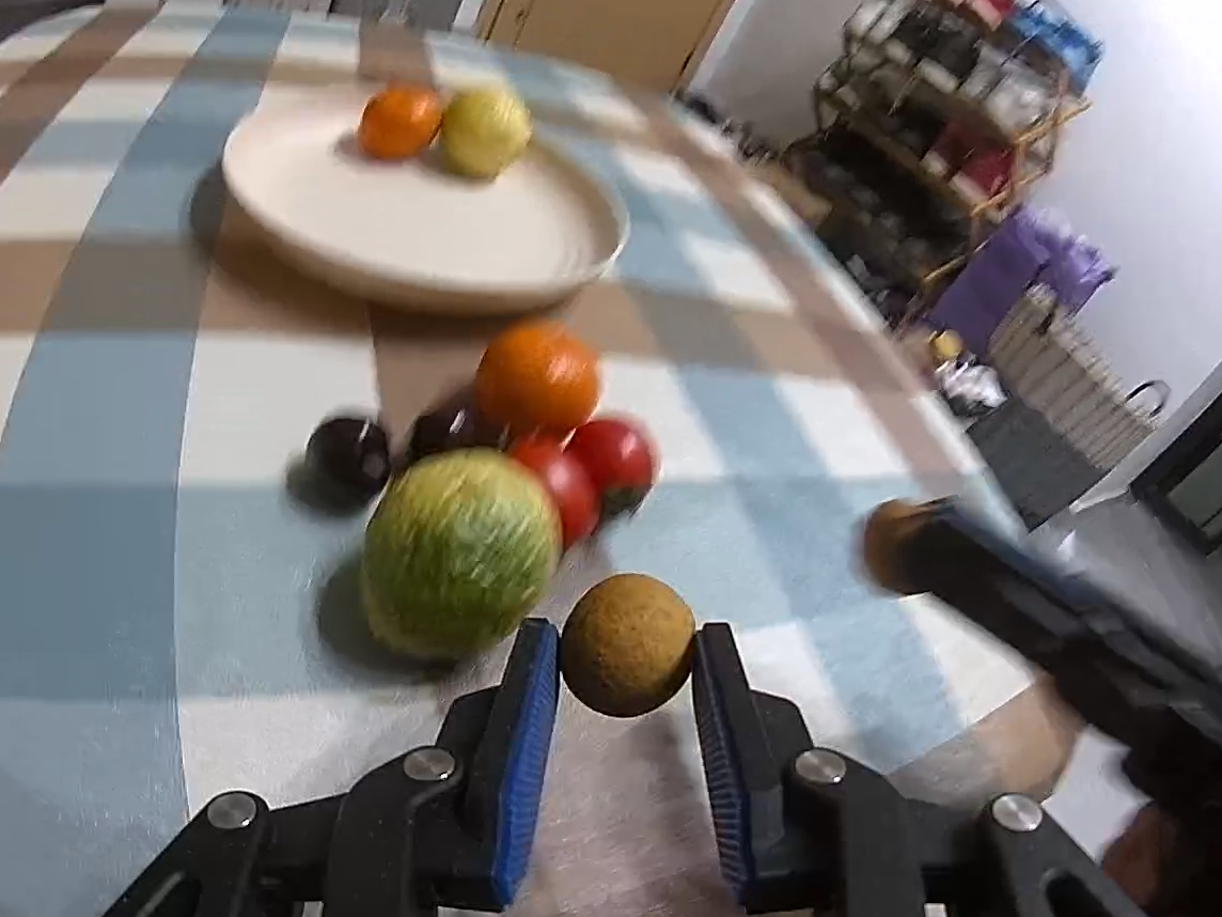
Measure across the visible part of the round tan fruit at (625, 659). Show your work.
Physical size ≈ 2.9 cm
Opposite edges: (620, 718), (634, 573)
Apparent size = √((634 - 620)² + (718 - 573)²) = 146 px
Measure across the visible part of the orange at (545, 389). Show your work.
Physical size ≈ 4.0 cm
Opposite edges: (491, 343), (584, 422)
Apparent size = √((584 - 491)² + (422 - 343)²) = 122 px
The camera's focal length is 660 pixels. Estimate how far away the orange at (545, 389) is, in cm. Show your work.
Depth = focal length · physical size / apparent size = 660 · 4.0 / 122 = 21.6 cm
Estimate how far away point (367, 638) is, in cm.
15.8
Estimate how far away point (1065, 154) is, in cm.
131.0
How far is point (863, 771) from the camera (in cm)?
7.5
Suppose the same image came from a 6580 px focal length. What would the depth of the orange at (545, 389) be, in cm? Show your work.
Depth = focal length · physical size / apparent size = 6580 · 4.0 / 122 = 215.7 cm
